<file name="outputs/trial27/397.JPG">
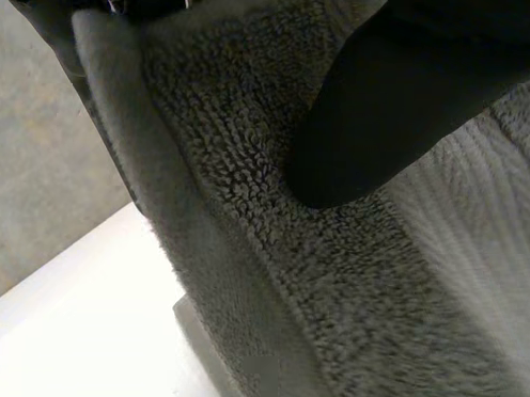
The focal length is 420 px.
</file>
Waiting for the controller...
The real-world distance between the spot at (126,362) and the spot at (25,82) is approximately 16.7 inches.
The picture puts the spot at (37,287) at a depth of 22.1 inches.
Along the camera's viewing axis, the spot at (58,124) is 23.5 inches out.
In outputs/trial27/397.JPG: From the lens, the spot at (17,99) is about 22.5 inches away.
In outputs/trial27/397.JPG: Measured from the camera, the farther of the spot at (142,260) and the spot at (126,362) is the spot at (142,260).
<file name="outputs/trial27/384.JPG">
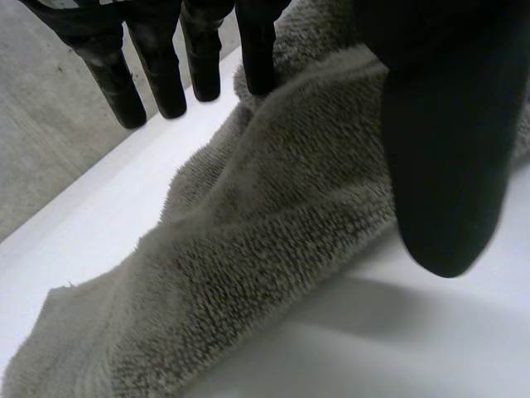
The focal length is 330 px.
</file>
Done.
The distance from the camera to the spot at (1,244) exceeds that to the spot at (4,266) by 3.0 inches.
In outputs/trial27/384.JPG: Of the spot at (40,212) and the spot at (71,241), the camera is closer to the spot at (71,241).
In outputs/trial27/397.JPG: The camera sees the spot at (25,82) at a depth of 22.5 inches.
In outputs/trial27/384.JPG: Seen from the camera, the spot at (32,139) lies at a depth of 20.4 inches.
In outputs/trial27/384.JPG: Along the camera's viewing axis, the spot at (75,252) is 13.6 inches out.
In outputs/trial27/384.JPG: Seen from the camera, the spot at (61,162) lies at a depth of 21.6 inches.
